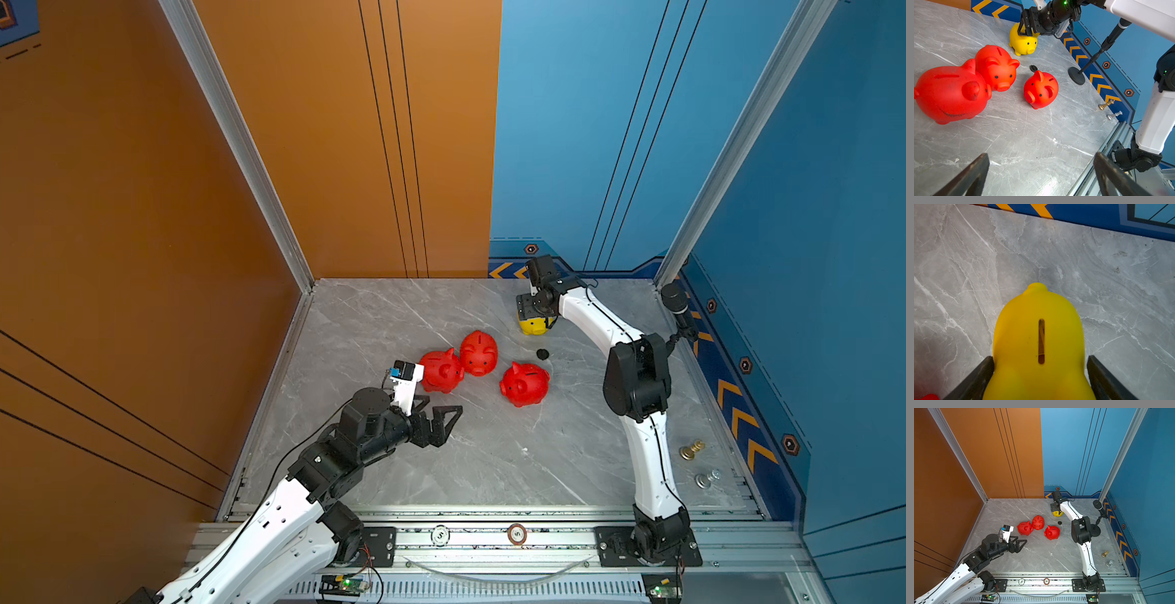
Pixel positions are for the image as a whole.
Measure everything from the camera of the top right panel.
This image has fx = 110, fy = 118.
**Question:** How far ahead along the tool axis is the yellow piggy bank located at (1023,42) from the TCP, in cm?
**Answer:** 38.7

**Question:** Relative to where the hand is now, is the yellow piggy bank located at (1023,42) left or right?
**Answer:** left

